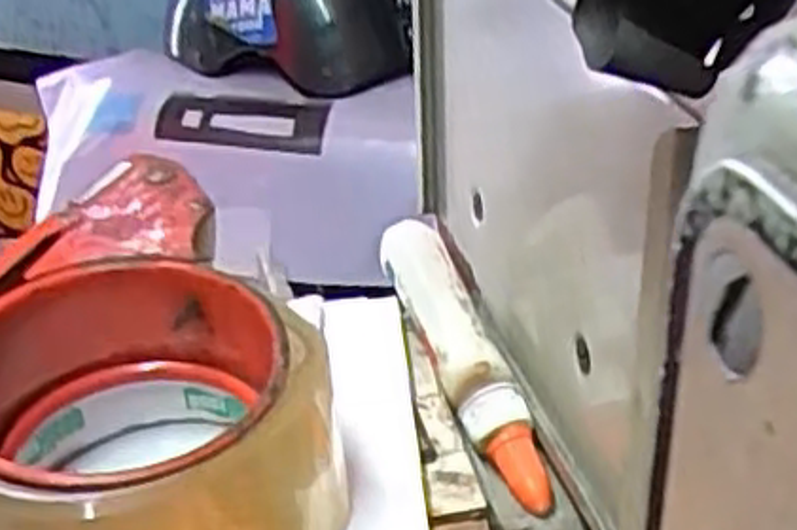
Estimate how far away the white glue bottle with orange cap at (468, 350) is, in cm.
36.3
